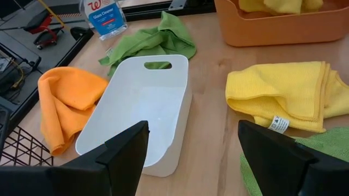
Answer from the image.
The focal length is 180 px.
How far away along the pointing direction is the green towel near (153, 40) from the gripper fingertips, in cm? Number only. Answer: 34
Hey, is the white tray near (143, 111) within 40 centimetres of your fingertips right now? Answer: yes
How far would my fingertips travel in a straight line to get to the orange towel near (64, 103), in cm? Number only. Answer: 38
